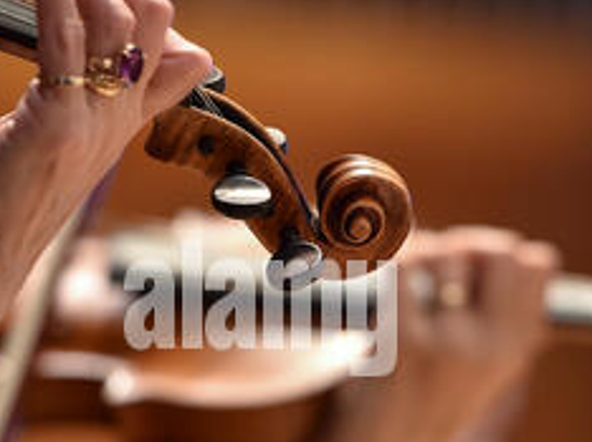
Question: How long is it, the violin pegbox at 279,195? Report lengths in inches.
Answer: 4.0 in

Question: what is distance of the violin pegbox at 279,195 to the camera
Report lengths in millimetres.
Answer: 857 mm

